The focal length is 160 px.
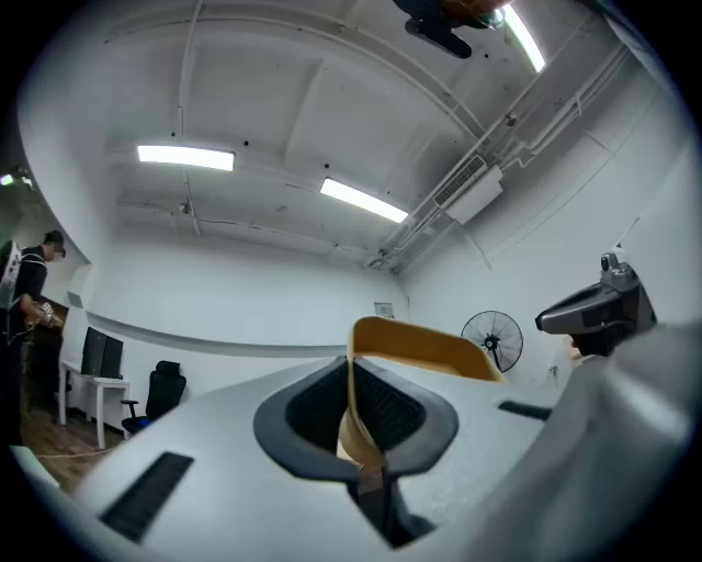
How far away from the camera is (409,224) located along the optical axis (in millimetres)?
2741

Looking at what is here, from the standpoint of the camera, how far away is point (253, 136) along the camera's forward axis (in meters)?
1.437

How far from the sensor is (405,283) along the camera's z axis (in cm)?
363.2

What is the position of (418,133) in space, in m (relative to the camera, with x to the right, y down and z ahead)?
(0.904, -1.868, 1.637)

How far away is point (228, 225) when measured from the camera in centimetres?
213.3

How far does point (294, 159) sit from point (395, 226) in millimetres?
2049

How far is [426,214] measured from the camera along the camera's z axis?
269.3cm

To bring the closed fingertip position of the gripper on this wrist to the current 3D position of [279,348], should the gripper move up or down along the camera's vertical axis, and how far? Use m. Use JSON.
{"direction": "down", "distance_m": 0.923}

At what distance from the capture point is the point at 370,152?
6.067 ft

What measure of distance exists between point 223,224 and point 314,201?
1450mm

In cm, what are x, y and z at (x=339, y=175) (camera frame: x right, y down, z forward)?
(-12.9, -143.1, 208.9)

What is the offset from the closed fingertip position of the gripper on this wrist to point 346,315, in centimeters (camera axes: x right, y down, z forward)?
(-5.2, 58.3, 257.5)

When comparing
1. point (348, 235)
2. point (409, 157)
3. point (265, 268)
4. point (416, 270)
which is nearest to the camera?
point (409, 157)

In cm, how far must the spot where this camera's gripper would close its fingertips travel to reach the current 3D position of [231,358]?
237.5

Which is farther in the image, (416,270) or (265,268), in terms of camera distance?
(416,270)

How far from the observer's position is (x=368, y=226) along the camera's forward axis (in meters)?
2.909

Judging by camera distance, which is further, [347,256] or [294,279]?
[347,256]

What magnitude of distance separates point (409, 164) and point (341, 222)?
4.607 ft

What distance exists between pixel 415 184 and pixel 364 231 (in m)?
1.183

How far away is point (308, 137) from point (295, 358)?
2857 mm

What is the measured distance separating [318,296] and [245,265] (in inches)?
49.41

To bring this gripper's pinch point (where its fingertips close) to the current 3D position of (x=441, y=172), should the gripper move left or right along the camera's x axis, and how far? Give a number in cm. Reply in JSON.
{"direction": "right", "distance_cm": 144.9}

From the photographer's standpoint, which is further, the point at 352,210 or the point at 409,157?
the point at 352,210

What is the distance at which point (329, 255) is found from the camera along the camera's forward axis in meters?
3.025

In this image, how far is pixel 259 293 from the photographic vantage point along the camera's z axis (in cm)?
218.8

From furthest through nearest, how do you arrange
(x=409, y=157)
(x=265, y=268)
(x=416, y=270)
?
(x=416, y=270), (x=265, y=268), (x=409, y=157)

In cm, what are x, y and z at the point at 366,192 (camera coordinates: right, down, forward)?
(21.2, -99.0, 179.5)
